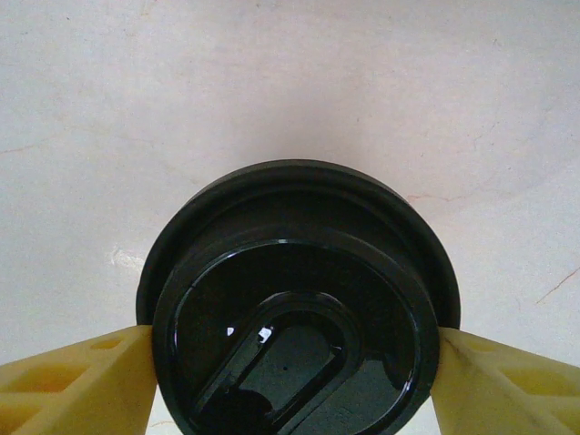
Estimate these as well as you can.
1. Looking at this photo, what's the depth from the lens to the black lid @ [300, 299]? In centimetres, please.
7.6cm
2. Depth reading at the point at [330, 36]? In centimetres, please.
17.5cm
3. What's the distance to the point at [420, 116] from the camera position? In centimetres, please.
18.4cm
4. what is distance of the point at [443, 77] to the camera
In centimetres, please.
17.8cm
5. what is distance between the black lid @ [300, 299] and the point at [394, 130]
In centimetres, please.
13.8cm
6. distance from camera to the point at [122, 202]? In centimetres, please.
20.4cm
